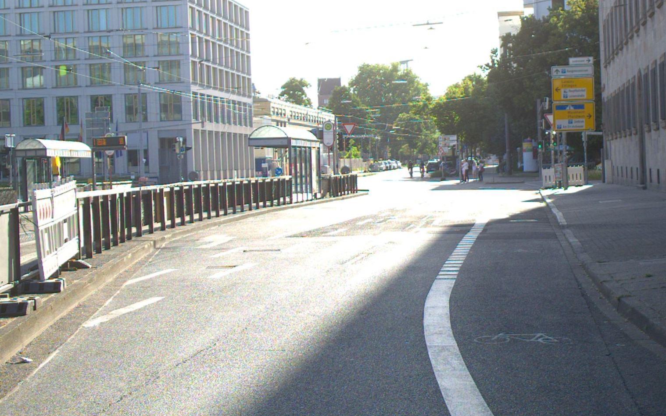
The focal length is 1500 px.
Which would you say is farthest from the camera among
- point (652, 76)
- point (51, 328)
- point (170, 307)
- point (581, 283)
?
point (652, 76)

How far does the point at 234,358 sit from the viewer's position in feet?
38.9

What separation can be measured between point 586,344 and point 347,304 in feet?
12.6

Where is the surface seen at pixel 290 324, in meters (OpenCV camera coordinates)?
(-0.40, 1.09, 14.12)

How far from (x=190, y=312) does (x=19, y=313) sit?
2.20 m

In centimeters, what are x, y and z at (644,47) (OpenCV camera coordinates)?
(1343, -689, 6486)

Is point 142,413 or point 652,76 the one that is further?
point 652,76

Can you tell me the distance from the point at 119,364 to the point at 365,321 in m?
3.35

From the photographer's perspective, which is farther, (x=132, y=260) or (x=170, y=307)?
(x=132, y=260)

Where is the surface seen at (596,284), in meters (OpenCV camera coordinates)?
(3.18, 0.91, 18.21)

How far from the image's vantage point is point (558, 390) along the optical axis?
10049 mm

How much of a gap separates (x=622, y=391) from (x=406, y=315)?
15.5ft

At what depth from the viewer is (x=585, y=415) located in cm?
916

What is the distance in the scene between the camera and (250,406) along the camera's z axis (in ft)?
31.0

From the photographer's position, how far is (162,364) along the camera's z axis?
455 inches

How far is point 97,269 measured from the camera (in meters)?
19.3

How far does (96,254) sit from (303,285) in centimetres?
483

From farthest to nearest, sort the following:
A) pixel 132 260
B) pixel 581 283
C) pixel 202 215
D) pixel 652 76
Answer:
pixel 652 76
pixel 202 215
pixel 132 260
pixel 581 283

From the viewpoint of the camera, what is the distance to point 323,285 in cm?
1828

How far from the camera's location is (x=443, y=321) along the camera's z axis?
1417 cm

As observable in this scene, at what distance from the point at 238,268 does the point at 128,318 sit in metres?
6.53

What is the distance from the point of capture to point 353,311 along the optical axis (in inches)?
595

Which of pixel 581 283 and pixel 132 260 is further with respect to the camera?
pixel 132 260
